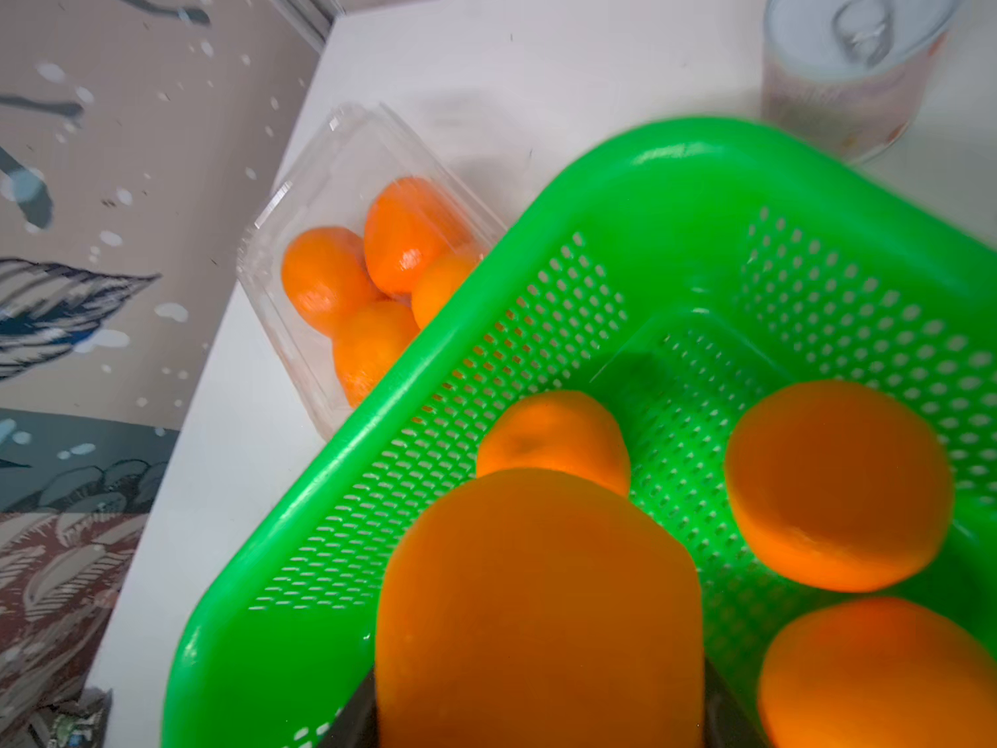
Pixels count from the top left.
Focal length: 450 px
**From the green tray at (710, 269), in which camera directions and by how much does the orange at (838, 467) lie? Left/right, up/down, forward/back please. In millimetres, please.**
right by 22, then down by 81, then back by 60

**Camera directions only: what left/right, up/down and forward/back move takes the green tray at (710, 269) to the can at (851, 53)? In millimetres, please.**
right by 50, then up by 79, then back by 27

